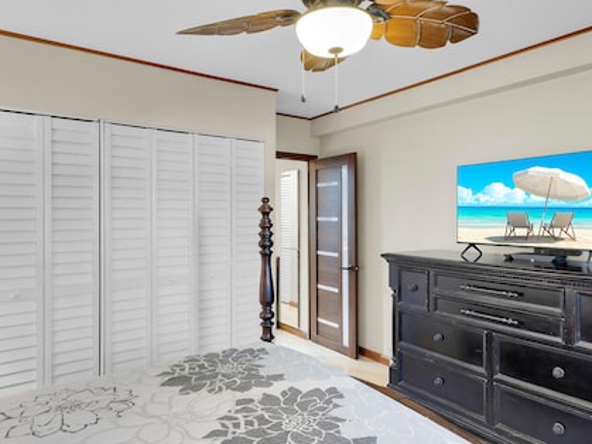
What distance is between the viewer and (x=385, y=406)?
5.40ft

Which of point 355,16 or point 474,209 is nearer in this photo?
point 355,16

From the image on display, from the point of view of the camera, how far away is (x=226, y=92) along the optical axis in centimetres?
354

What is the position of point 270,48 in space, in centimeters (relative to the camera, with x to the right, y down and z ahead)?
(-16, -115, 282)

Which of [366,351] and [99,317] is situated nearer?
[99,317]

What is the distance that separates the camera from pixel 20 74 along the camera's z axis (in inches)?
109

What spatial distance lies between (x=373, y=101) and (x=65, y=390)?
10.5 ft

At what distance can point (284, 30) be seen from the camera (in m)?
2.53

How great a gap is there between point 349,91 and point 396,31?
2023 millimetres

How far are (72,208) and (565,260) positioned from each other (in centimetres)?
314

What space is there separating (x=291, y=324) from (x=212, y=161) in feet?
9.58

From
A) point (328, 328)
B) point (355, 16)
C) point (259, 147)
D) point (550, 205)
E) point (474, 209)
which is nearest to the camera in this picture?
point (355, 16)

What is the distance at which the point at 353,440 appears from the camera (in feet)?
4.61

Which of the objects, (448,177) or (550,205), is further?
(448,177)

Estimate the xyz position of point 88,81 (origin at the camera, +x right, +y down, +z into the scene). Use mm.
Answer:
(-1399, -960, 2984)

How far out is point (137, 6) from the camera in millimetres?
2274

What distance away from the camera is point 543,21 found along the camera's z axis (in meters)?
2.27

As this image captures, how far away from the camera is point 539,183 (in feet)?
8.49

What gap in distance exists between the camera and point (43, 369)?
9.39 ft

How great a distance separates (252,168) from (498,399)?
246 cm

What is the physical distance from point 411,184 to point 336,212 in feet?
2.97

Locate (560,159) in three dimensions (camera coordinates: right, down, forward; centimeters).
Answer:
(161, -38, 247)

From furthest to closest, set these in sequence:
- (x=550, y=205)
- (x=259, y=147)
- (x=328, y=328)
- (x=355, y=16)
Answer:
(x=328, y=328) > (x=259, y=147) > (x=550, y=205) > (x=355, y=16)
